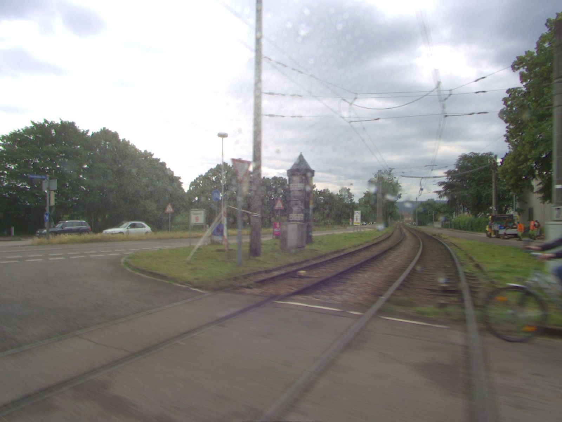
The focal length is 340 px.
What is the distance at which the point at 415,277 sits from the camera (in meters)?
10.5

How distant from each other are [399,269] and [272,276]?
5.02 metres

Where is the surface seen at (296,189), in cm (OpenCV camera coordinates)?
(92, -121, 2061)

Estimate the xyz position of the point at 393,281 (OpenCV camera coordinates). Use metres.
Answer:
(3.18, 1.92, 9.73)

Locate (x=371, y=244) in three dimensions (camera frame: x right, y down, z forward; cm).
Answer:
(688, 242, 2621)

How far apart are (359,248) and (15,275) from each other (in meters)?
18.1

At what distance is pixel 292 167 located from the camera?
20998 mm

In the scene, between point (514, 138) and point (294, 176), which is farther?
point (514, 138)

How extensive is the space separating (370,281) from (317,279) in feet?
5.32

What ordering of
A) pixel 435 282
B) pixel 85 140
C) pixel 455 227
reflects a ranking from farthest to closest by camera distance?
pixel 455 227
pixel 85 140
pixel 435 282

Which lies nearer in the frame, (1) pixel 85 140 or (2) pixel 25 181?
(2) pixel 25 181

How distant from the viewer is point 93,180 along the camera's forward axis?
143ft

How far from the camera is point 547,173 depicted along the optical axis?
41358 mm

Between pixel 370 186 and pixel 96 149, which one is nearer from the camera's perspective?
pixel 96 149

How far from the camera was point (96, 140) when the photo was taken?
46.7m

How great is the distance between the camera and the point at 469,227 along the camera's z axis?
194 feet

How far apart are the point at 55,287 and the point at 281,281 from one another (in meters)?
5.46

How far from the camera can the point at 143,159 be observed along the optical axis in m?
52.3

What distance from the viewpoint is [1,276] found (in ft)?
27.3

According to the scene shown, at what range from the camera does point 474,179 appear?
55757 mm

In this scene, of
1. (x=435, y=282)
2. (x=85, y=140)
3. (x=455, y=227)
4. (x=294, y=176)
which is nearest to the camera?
(x=435, y=282)

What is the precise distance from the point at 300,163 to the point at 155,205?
34.7 meters

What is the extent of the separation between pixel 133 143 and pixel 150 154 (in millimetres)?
2938
